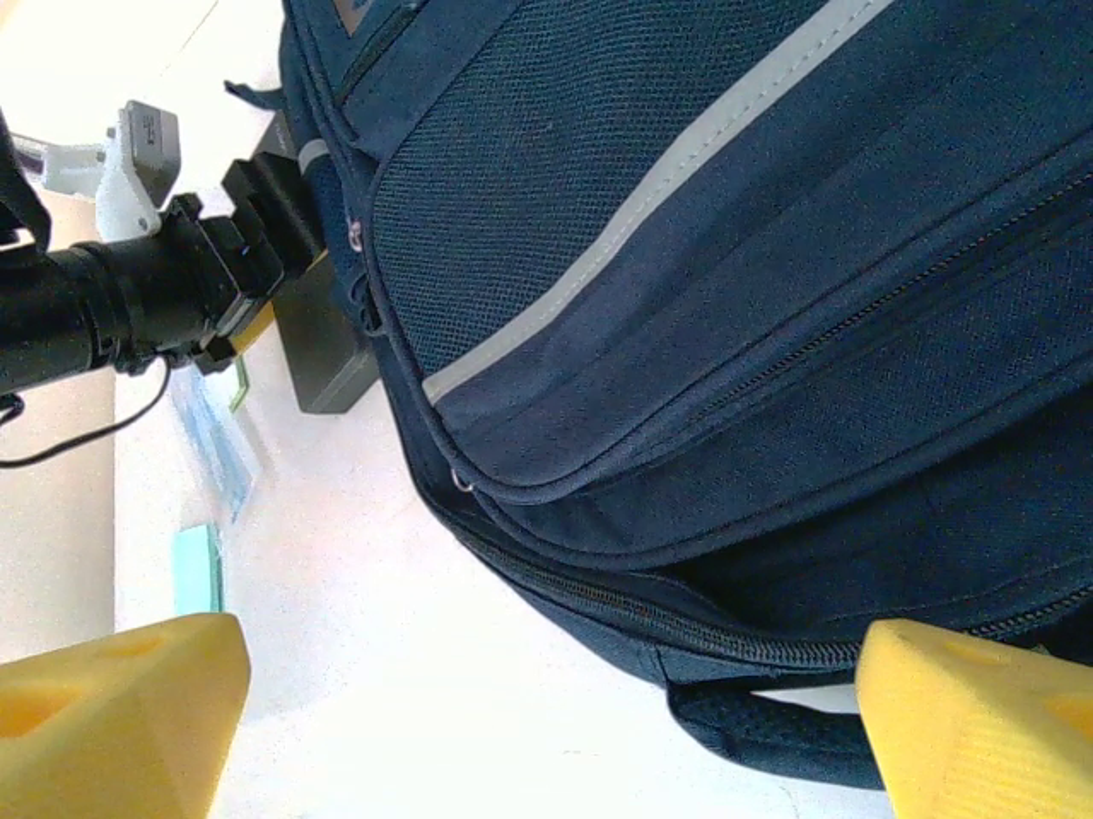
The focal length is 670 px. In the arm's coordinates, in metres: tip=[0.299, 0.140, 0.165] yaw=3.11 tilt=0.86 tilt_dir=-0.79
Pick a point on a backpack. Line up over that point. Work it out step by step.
Backpack: pixel (718, 290)
Spot straight below the gripper: (816, 567)
Error right in the image: about -0.012 m
Error up in the image: about 0.070 m
Image right, in the arm's axes = (cos(yaw), sin(yaw)) = (cos(3.11), sin(3.11)) = (-1.000, 0.032)
Image up, in the arm's axes = (-sin(yaw), cos(yaw)) = (-0.032, -1.000)
Move = error right * image right + error up * image up = -0.012 * (-1.000, 0.032) + 0.070 * (-0.032, -1.000) = (0.010, -0.070) m
New position = tip + move = (0.299, 0.140) + (0.010, -0.070) = (0.309, 0.070) m
Distance to move = sqrt(0.010^2 + (-0.070)^2) = 0.071 m
Lined up to begin with (within 0.02 m)? 0.071 >= 0.02, so no
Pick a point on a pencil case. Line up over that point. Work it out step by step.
Pencil case: pixel (328, 350)
Spot straight below the gripper: (816, 567)
Error right in the image: about -0.270 m
Error up in the image: about 0.090 m
Image right, in the arm's axes = (cos(yaw), sin(yaw)) = (cos(3.11), sin(3.11)) = (-1.000, 0.032)
Image up, in the arm's axes = (-sin(yaw), cos(yaw)) = (-0.032, -1.000)
Move = error right * image right + error up * image up = -0.270 * (-1.000, 0.032) + 0.090 * (-0.032, -1.000) = (0.267, -0.099) m
New position = tip + move = (0.299, 0.140) + (0.267, -0.099) = (0.566, 0.041) m
Distance to move = sqrt(0.267^2 + (-0.099)^2) = 0.285 m
Lined up to begin with (within 0.02 m)? 0.285 >= 0.02, so no
